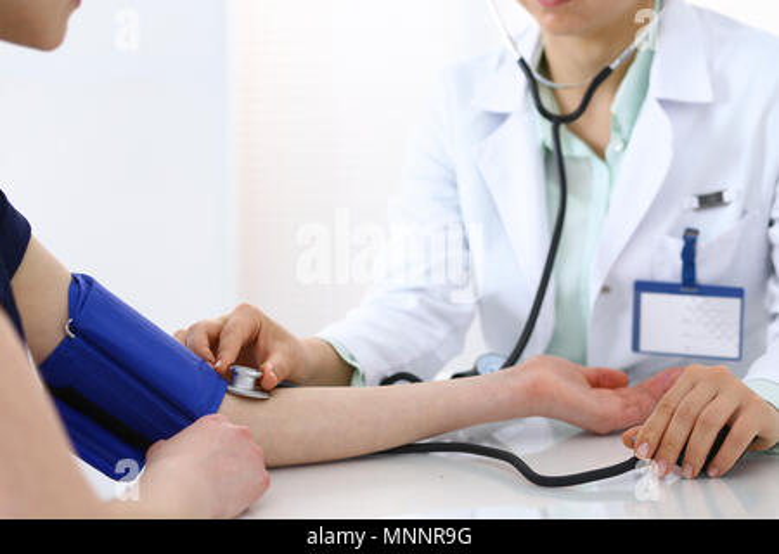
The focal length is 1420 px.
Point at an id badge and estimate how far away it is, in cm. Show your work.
Location: (689, 315)
Endpoints: (634, 303), (743, 328)
Size in the image = √((743 - 634)² + (328 - 303)²) = 112 px
Real size ≈ 10.1 cm
Distance from the camera = focal length × real size / size in the image = 1420 × 10.1 / 112 = 128.1 cm
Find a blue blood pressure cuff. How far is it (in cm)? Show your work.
Location: (123, 381)
Endpoints: (70, 288), (163, 438)
Size in the image = √((163 - 70)² + (438 - 288)²) = 176 px
Real size ≈ 12.8 cm
Distance from the camera = focal length × real size / size in the image = 1420 × 12.8 / 176 = 103.3 cm
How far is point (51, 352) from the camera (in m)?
1.01
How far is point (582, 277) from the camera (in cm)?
134.3
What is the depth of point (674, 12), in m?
1.33
